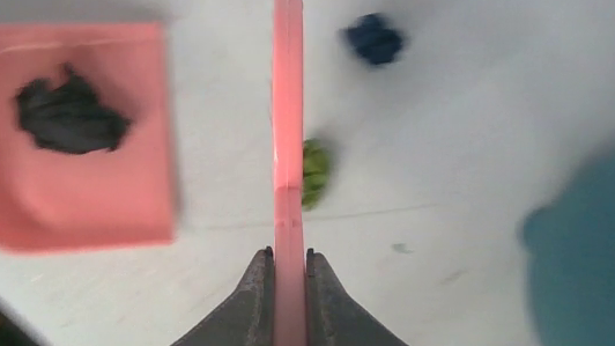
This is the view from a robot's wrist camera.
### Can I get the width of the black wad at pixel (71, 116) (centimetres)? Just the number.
5.9

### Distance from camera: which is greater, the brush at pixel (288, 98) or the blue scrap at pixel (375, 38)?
blue scrap

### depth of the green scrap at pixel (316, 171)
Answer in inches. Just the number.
13.4

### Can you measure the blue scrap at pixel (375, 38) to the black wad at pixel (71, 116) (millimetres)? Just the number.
200

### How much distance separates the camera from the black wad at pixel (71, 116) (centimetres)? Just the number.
31.2

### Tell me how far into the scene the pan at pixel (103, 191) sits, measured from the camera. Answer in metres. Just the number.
0.345

